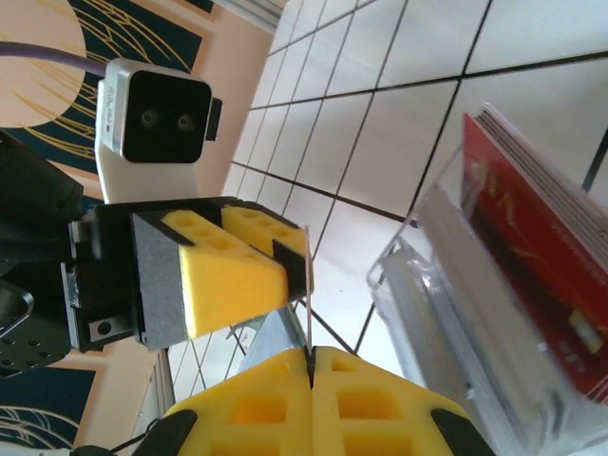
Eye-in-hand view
At what distance from the camera does the spot at pixel <132, 28> appear?
roughly 653mm

If I'm looking through this camera, how far away is the spot at pixel <35, 130>?
roughly 634mm

Which one is more in the foreground, the spot at pixel <414, 80> or the spot at pixel <264, 59>?
the spot at pixel <414, 80>

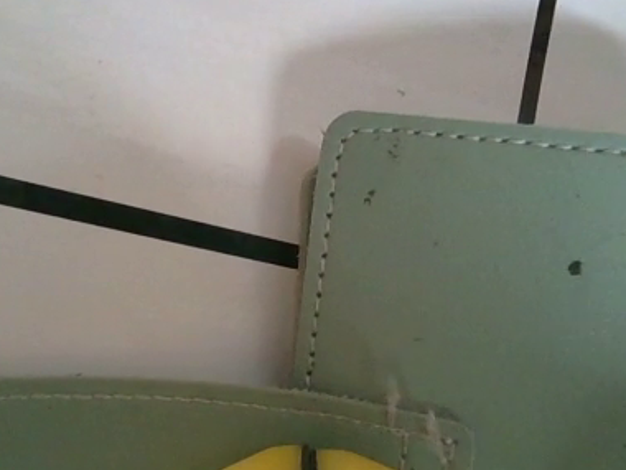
At what distance from the camera does the spot at pixel <162, 363> appear?
roughly 99mm

If I'm looking through this camera, how far away is the spot at pixel <401, 187>?
roughly 100mm

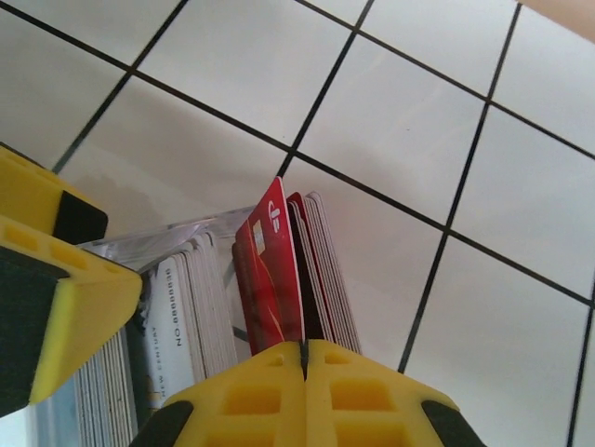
At what distance from the camera does the spot at pixel <175, 41> appear?
roughly 212mm

If I'm looking through this camera, how far away is the spot at pixel <586, 256>?
roughly 224mm

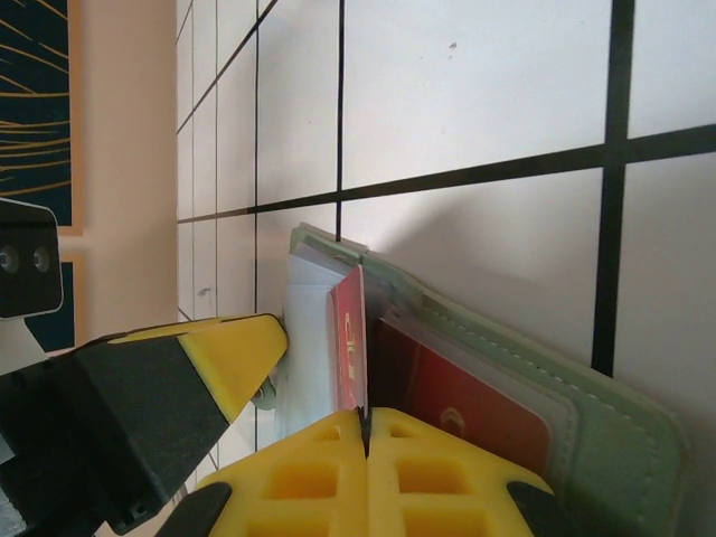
At what distance from the camera does the spot at pixel <498, 302> appear?
roughly 95mm

If I'm looking through this camera, how far away is the spot at pixel <696, 383>?
roughly 63mm

